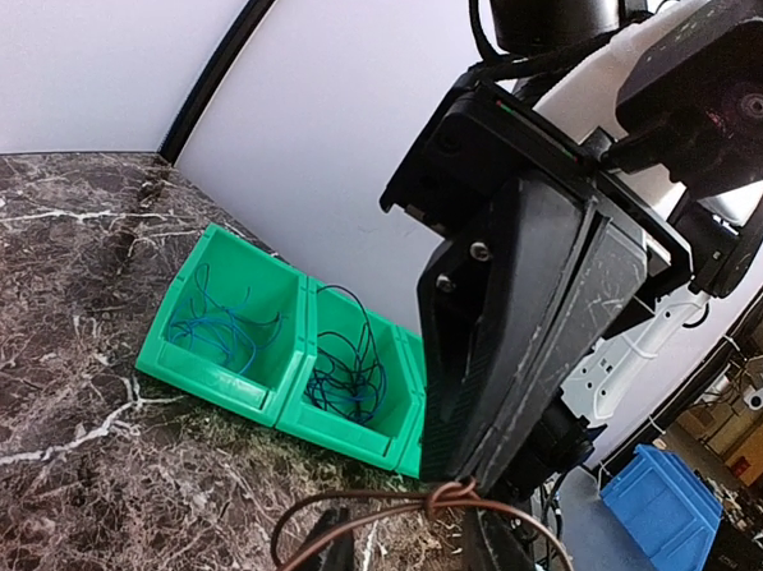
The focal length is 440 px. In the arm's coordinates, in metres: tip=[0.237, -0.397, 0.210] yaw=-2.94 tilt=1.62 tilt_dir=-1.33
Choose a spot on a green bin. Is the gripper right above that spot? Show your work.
Green bin: at (228, 272)
Going straight down, the gripper lands at: (408, 525)
Gap right in the picture ≈ -0.121 m
Gap up in the picture ≈ 0.347 m
Picture right, in the arm's axes = (cos(yaw), sin(yaw)) = (cos(-2.94), sin(-2.94)) = (-0.980, -0.200)
Picture up, in the arm's axes = (-sin(yaw), cos(yaw)) = (0.200, -0.980)
Move = gap right × picture right + gap up × picture up = -0.121 × (-0.980, -0.200) + 0.347 × (0.200, -0.980) = (0.188, -0.316) m
Target = tip + move = (0.237, -0.397) + (0.188, -0.316) = (0.425, -0.713) m
Distance to move = √(0.188² + (-0.316)²) = 0.368 m
Lined up (within 0.02 m)? 0.368 ≥ 0.02, so no
